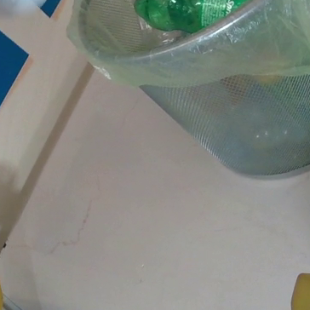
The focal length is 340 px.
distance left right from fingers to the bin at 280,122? About 13.3 cm right.
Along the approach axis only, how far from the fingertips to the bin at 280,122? About 24.9 cm, forward only.
